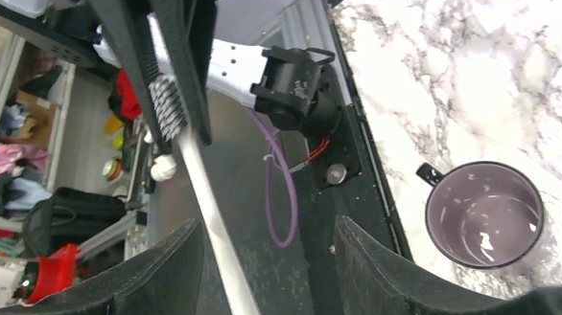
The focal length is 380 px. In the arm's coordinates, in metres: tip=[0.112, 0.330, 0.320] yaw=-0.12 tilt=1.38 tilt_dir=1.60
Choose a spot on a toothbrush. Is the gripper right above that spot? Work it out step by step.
Toothbrush: pixel (188, 139)
Going straight down, the gripper lands at: (473, 300)
Offset right in the picture ≈ -0.009 m
Offset up in the picture ≈ 0.026 m
Picture right, in the arm's axes = (cos(yaw), sin(yaw)) = (cos(-0.12), sin(-0.12)) = (0.993, -0.120)
Picture up, in the arm's axes = (-sin(yaw), cos(yaw)) = (0.120, 0.993)
Move = offset right · picture right + offset up · picture up = -0.009 · (0.993, -0.120) + 0.026 · (0.120, 0.993) = (-0.006, 0.027) m
Target = tip + move = (0.112, 0.330) + (-0.006, 0.027) = (0.106, 0.357) m
Distance to move = √((-0.006)² + 0.027²) = 0.028 m
Lined up (within 0.02 m)? 0.028 ≥ 0.02, so no
